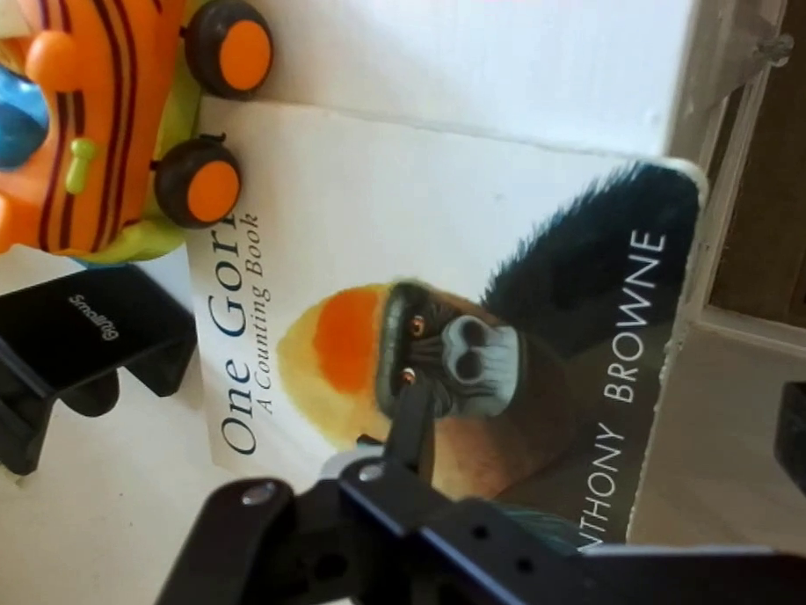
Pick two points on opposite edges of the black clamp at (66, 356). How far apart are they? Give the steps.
Real size ≈ 5.9 cm
Edge pixels: (28, 288), (99, 415)
Apparent size = √((99 − 28)² + (415 − 288)²) = 145 px
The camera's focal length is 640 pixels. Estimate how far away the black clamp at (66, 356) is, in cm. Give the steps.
Depth = focal length × real size / apparent size = 640 × 5.9 / 145 = 26.0 cm
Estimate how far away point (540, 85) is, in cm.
18.4
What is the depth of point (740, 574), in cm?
9.1
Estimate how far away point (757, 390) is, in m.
1.099
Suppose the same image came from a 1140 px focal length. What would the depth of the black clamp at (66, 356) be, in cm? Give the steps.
Depth = focal length × real size / apparent size = 1140 × 5.9 / 145 = 46.4 cm
